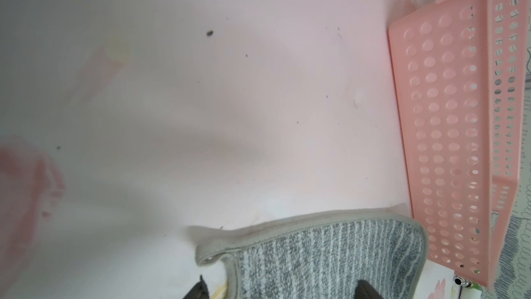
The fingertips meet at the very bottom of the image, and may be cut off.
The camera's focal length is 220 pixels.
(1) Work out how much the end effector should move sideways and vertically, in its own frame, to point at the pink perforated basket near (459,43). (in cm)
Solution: 15.6 centimeters right; 9.6 centimeters up.
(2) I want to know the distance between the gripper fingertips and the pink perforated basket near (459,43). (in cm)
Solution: Approximately 24.0 centimeters.
